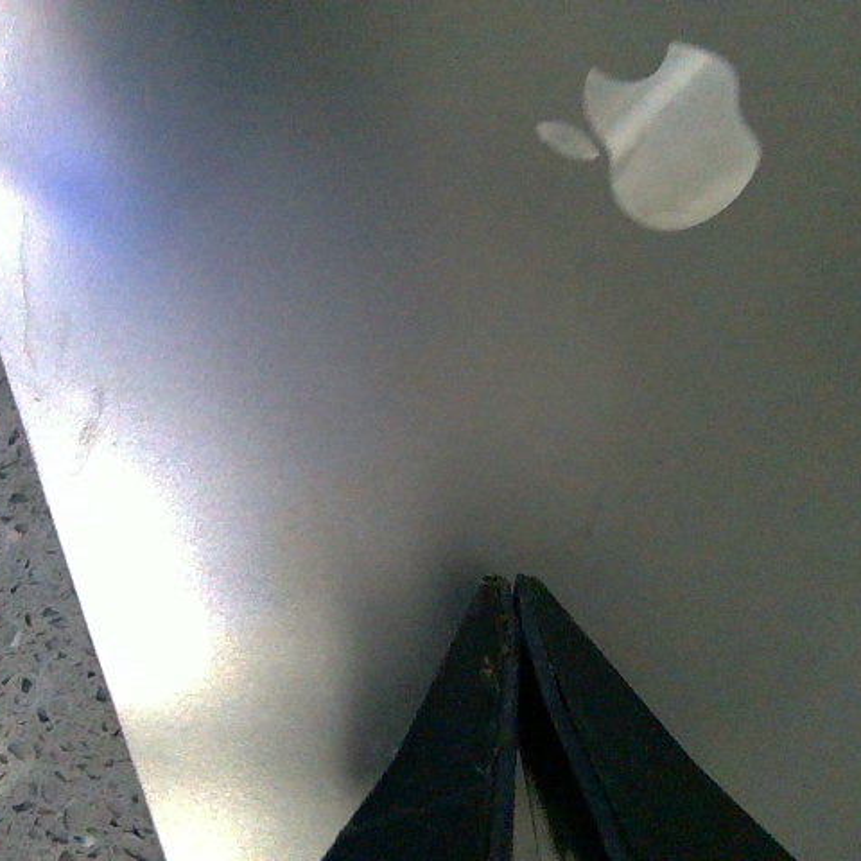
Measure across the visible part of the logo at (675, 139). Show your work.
Actual size ≈ 2.8 cm
Opposite edges: (605, 74), (736, 197)
Apparent size = √((736 − 605)² + (197 − 74)²) = 180 px
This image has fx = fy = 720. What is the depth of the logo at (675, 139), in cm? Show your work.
Depth = focal length × actual size ÷ apparent size = 720 × 2.8 ÷ 180 = 11.2 cm
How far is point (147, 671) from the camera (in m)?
0.103
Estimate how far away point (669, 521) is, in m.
0.108
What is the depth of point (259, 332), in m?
0.099
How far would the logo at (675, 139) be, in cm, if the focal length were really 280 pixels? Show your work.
Depth = focal length × actual size ÷ apparent size = 280 × 2.8 ÷ 180 = 4.4 cm
